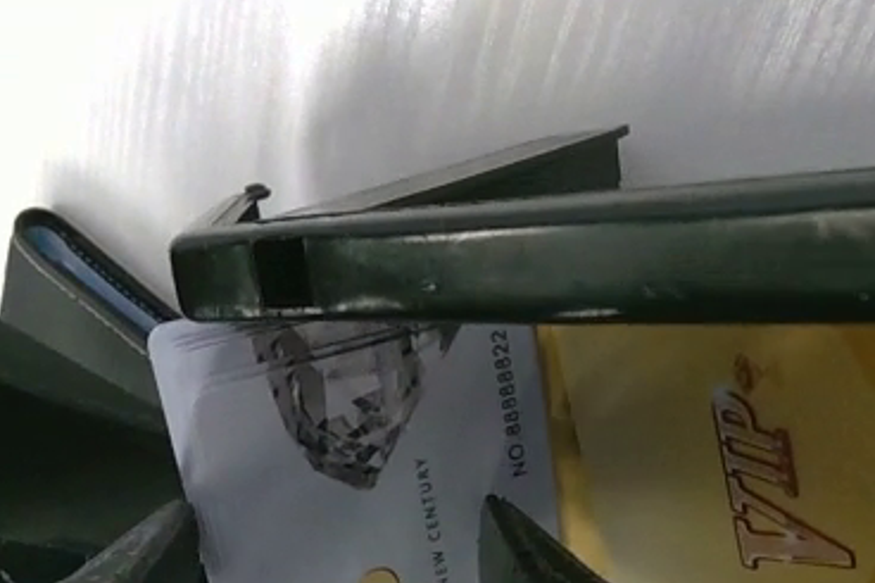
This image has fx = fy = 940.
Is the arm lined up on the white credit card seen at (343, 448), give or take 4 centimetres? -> Yes.
